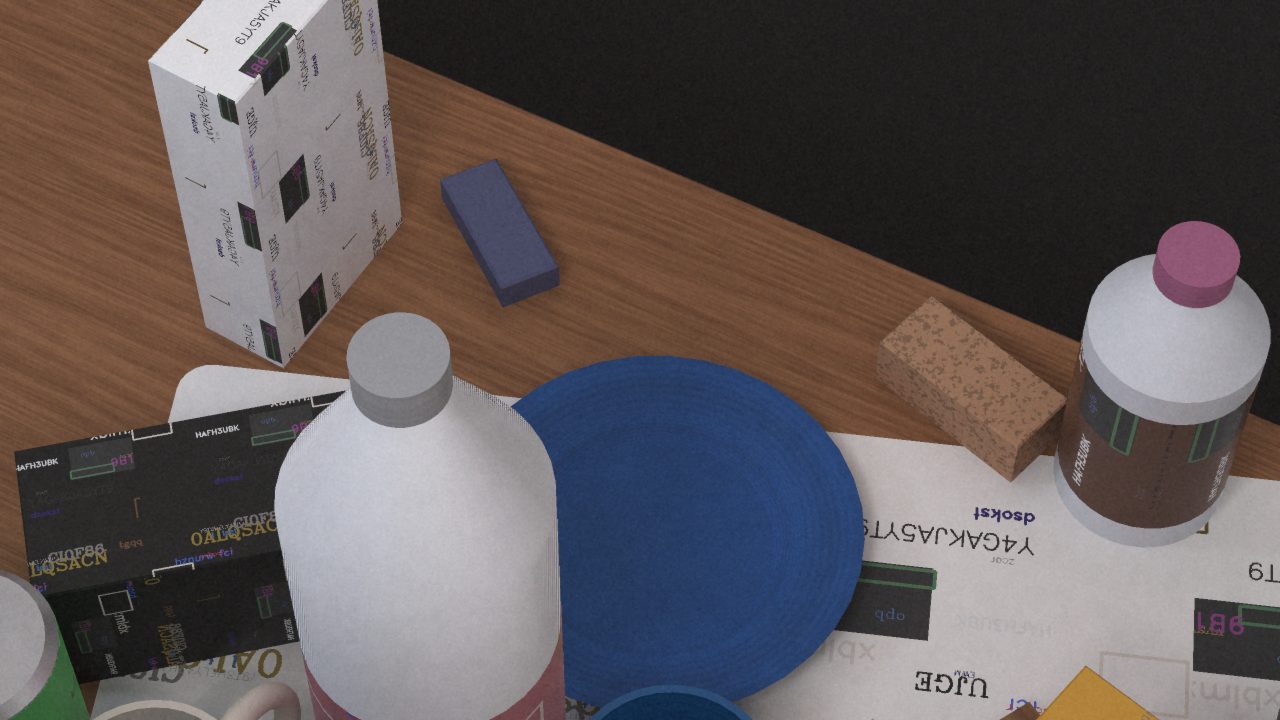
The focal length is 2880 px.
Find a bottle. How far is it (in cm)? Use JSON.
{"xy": [1161, 390], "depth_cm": 106.8}
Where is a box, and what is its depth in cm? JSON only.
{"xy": [163, 538], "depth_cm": 107.6}
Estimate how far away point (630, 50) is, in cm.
172.9
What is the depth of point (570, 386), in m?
1.183
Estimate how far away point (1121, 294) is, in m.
1.078
